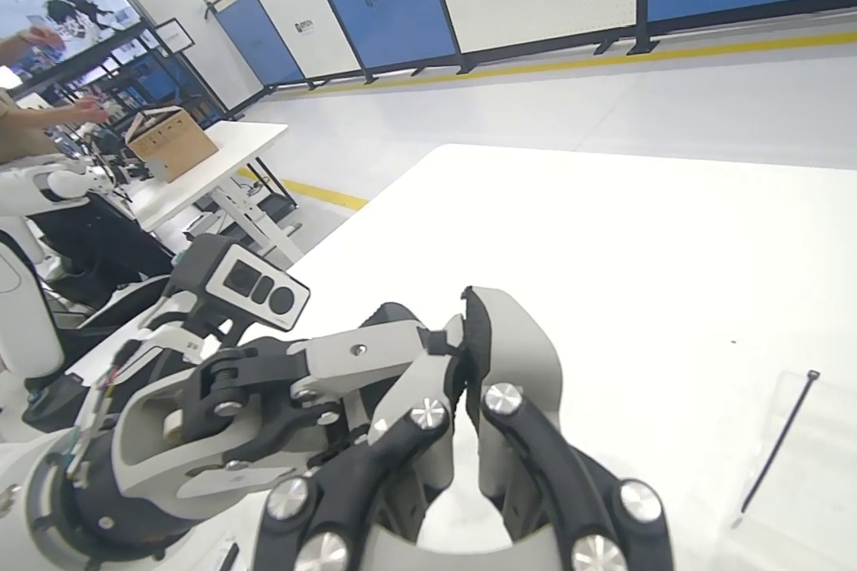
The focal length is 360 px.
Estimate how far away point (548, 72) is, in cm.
222.0
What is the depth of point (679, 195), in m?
0.381
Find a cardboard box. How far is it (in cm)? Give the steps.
Position in the image: (168, 141)
Opposite edges: (143, 161), (192, 119)
Apparent span = √((192 − 143)² + (161 − 119)²) = 65 px
True span ≈ 23.9 cm
Depth = focal length × true span ÷ apparent span = 360 × 23.9 ÷ 65 = 132.4 cm
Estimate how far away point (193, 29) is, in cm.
414.8
